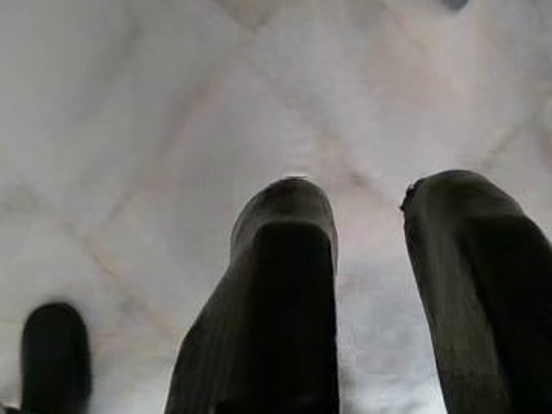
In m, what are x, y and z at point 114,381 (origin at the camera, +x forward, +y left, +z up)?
(0.668, 0.169, -0.180)

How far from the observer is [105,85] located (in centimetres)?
68.9

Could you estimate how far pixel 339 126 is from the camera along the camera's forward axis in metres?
0.673

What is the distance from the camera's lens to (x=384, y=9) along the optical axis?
675 mm

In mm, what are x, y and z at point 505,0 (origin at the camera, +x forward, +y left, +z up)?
(669, -257, 231)

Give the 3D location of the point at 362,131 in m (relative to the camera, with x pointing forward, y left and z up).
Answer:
(0.671, -0.095, 0.083)

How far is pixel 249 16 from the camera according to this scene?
0.684m

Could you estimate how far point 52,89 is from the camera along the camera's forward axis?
0.691m

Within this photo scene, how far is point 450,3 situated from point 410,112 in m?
0.130

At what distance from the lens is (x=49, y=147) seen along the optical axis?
688 millimetres

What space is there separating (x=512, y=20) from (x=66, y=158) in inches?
20.45

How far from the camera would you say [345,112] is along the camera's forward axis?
0.673 meters

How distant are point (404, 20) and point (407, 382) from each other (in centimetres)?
38.8

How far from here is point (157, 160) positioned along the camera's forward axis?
2.235 feet

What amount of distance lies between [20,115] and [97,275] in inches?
7.89

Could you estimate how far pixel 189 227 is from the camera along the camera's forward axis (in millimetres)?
675

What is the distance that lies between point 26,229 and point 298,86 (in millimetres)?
336

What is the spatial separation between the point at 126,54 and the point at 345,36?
0.249 m
